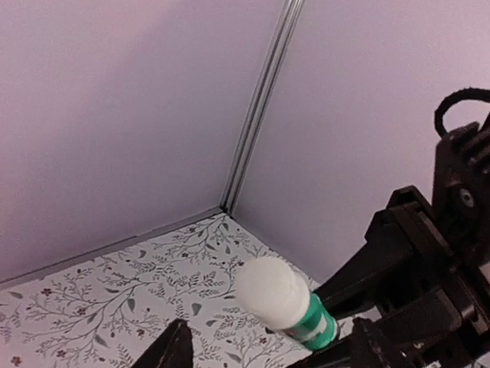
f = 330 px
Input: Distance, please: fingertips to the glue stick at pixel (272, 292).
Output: 25 mm
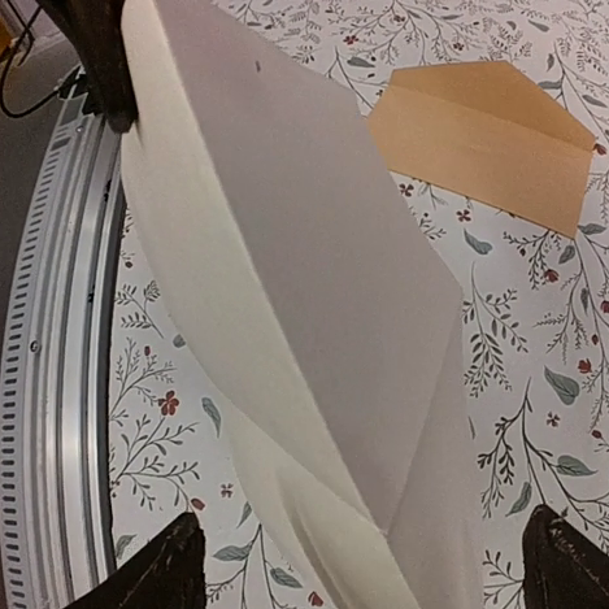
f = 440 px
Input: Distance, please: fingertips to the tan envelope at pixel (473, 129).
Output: 390 mm
